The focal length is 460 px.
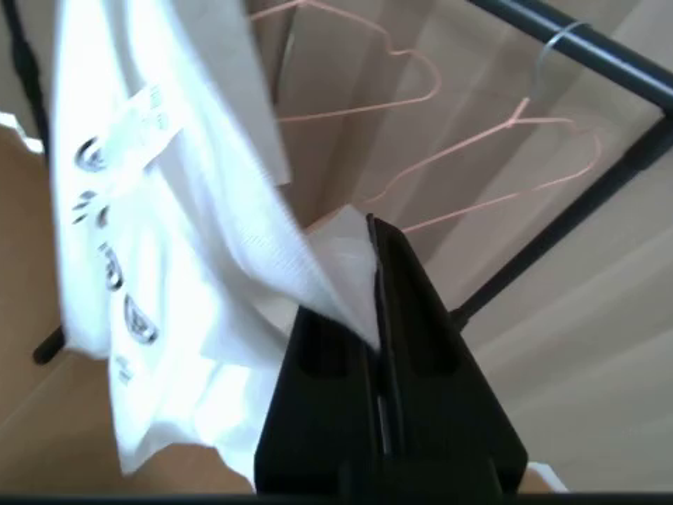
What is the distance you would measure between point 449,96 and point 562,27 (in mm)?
412

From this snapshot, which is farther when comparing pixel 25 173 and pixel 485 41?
pixel 25 173

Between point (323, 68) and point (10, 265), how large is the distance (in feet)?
3.784

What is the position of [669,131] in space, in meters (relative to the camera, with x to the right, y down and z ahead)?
(0.235, -0.086, 0.323)

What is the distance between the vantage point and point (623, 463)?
44.48 inches

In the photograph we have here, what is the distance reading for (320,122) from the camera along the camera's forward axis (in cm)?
85.6

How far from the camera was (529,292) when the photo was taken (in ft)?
2.889

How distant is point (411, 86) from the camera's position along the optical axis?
28.18 inches

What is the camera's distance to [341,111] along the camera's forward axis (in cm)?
83.1

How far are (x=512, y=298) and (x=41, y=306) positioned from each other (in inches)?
49.56

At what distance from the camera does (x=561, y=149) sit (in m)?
0.681

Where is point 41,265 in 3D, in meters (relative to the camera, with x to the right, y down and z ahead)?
(-0.894, 0.041, 1.344)

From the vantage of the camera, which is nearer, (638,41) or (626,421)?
(638,41)

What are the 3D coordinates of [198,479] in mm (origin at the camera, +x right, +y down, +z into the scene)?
(-359, 590, 1164)

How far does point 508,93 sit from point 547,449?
1.043 meters

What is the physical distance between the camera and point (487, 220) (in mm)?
836

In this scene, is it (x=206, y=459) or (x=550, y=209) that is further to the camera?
(x=206, y=459)

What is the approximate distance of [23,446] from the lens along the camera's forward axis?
1.089 m

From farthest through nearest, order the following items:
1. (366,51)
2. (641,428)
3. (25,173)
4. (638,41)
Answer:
(25,173), (641,428), (366,51), (638,41)

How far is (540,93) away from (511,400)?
0.821 meters

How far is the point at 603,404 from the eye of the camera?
3.299 feet

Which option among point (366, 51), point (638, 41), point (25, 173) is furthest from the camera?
point (25, 173)

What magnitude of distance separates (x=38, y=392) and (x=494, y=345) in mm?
1161
